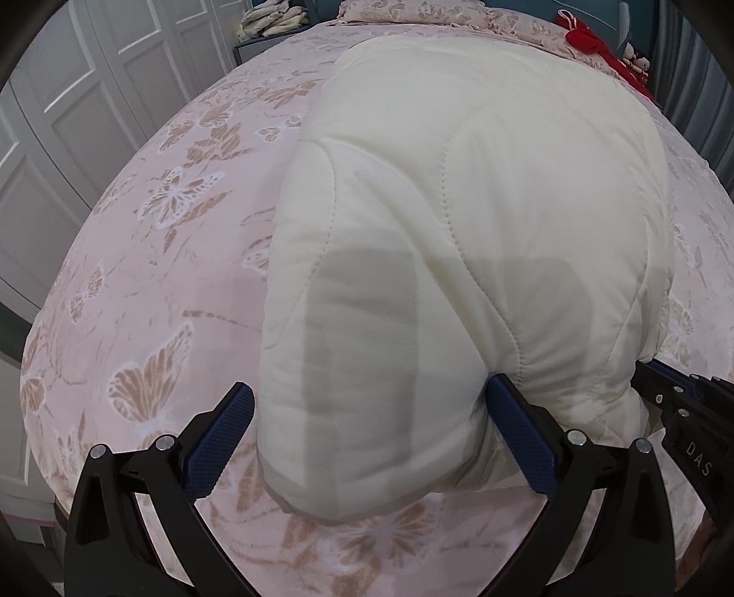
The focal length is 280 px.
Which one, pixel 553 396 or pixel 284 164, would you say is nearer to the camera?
pixel 553 396

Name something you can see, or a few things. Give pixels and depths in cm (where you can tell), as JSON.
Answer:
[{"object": "red garment", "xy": [592, 39]}, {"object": "cream quilted jacket", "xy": [482, 220]}, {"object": "pink butterfly bedspread", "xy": [152, 275], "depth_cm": 19.7}]

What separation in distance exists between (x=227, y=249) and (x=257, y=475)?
0.545 feet

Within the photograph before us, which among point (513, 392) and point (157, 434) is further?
point (157, 434)

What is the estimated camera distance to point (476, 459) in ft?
0.34

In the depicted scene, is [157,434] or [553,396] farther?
[157,434]

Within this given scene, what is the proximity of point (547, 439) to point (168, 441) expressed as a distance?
0.11 meters

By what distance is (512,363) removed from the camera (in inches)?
3.95

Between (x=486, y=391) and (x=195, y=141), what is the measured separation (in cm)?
44.6

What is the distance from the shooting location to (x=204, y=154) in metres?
0.28

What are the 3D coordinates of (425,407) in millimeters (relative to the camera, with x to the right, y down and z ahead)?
(20, 37, 90)

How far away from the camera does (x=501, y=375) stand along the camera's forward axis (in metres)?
0.10

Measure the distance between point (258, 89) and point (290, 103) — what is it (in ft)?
0.47

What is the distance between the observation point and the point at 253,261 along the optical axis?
0.20 metres

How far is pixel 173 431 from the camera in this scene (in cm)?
13.5

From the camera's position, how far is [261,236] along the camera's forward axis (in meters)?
0.21

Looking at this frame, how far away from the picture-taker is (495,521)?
10.3 centimetres

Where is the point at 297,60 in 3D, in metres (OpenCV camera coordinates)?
(-0.165, -0.562, 0.478)
